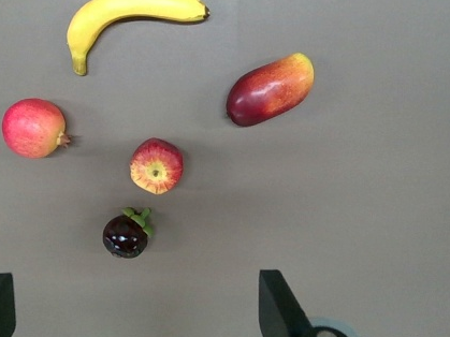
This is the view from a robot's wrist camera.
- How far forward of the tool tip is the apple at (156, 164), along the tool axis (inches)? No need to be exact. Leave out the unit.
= 14
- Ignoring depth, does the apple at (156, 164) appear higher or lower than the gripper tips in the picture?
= Higher.
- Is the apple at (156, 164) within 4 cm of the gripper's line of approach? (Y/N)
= Y.
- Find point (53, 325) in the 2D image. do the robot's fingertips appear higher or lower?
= Higher.
